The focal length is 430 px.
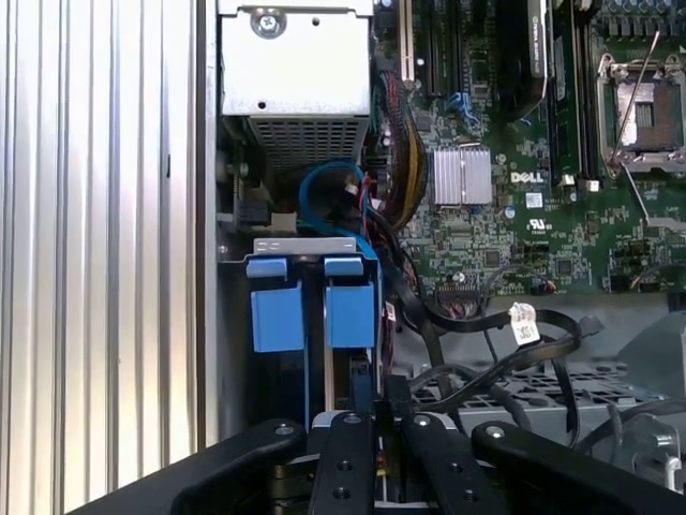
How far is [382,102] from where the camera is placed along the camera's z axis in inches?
10.27

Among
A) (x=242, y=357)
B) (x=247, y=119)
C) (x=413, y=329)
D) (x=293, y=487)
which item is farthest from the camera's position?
(x=413, y=329)

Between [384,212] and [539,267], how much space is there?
0.485 ft

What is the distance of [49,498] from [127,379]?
0.105m

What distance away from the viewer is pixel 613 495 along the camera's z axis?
80 mm

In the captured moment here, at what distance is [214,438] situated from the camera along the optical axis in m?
0.168

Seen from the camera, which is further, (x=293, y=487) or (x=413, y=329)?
(x=413, y=329)

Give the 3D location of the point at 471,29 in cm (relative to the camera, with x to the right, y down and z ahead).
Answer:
(10.1, -18.4, 33.2)

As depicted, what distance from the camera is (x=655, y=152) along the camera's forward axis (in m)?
0.334

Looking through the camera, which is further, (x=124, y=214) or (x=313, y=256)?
(x=124, y=214)

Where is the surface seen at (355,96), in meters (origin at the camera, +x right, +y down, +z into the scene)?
(0.005, -0.070, 0.178)

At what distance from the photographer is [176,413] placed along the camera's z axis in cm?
32.6

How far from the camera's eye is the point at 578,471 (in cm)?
8.8

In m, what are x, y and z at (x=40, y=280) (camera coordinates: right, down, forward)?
(-0.235, 0.014, 0.324)

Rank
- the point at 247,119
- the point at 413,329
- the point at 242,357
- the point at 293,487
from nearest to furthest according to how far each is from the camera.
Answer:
the point at 293,487 < the point at 247,119 < the point at 242,357 < the point at 413,329

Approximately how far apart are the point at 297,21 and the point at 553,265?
259mm

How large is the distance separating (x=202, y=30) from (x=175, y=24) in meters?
0.213

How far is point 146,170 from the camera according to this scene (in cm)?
33.3

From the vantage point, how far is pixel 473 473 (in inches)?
3.45

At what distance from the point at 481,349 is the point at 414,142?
6.90 inches

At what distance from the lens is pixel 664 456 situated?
0.609ft

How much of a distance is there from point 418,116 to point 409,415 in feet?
0.850
